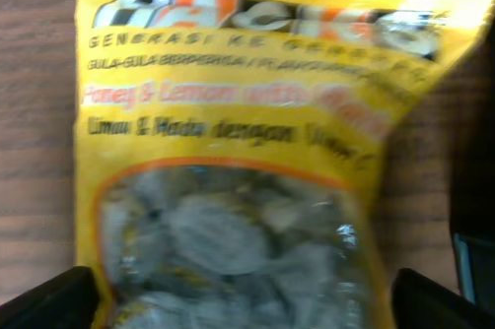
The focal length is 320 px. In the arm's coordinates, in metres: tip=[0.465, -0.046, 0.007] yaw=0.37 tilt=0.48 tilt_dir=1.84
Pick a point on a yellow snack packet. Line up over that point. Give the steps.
Yellow snack packet: pixel (248, 94)
Where the gripper would land: (238, 285)
Offset right in the picture ≈ 0.001 m
Offset up in the picture ≈ 0.053 m
Picture right, in the arm's axes = (cos(yaw), sin(yaw)) = (cos(0.37), sin(0.37)) = (0.932, 0.362)
Picture up, in the arm's axes = (-sin(yaw), cos(yaw)) = (-0.362, 0.932)
Move = offset right × picture right + offset up × picture up = 0.001 × (0.932, 0.362) + 0.053 × (-0.362, 0.932) = (-0.018, 0.050) m
New position = tip + move = (0.465, -0.046) + (-0.018, 0.050) = (0.447, 0.004) m
Length of the move = √((-0.018)² + 0.050²) = 0.053 m
Lined up to begin with (within 0.02 m)? 0.053 ≥ 0.02, so no
